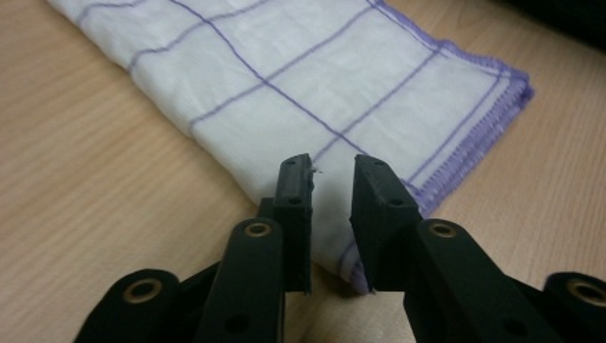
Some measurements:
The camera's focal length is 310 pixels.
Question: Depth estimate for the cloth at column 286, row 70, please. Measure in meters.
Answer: Maybe 0.16 meters.

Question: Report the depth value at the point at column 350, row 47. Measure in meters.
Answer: Somewhere near 0.17 meters.

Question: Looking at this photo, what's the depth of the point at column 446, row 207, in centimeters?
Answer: Around 13 centimeters.

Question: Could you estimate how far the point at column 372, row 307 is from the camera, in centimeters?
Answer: Somewhere near 10 centimeters.

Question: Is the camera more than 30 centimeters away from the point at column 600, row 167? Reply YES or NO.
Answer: NO

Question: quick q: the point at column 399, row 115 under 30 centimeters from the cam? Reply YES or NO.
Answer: YES

